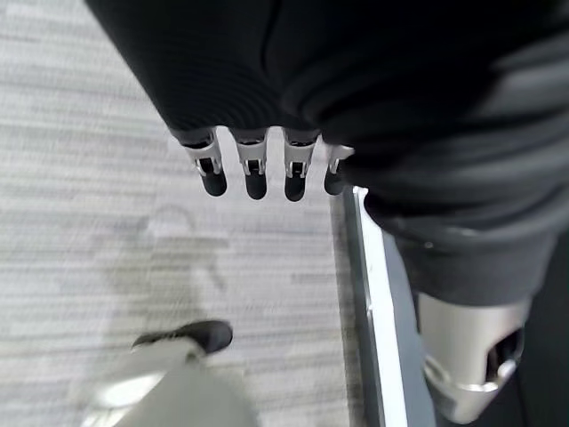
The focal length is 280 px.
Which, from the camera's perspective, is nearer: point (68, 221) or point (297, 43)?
point (297, 43)

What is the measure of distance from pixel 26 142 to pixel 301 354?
28.75 inches

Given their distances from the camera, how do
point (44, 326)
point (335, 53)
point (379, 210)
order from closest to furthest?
point (335, 53) → point (379, 210) → point (44, 326)

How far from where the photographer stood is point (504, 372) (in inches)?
4.32

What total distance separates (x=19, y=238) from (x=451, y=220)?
0.72 metres

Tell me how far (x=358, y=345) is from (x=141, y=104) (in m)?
0.75

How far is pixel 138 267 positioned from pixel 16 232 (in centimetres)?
22.8

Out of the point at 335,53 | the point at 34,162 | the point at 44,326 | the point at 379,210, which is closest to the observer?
the point at 335,53

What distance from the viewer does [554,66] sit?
0.126 feet

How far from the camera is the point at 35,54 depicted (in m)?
0.60

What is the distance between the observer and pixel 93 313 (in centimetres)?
53.4

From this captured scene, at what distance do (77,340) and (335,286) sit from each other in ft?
1.75

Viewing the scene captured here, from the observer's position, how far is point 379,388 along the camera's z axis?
0.52m

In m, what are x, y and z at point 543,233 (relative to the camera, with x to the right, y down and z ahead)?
(0.058, 0.000, 0.063)

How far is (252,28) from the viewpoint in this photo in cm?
5.2

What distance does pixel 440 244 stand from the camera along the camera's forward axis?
0.06 m

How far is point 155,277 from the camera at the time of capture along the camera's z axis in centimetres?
57.3

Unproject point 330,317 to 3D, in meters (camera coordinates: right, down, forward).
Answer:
(0.096, 0.203, 0.653)

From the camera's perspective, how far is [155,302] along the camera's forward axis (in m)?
0.56

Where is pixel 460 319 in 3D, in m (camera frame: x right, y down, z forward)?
(0.053, 0.027, 0.086)

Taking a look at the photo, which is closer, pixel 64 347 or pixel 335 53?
pixel 335 53

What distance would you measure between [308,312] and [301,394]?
0.557 ft
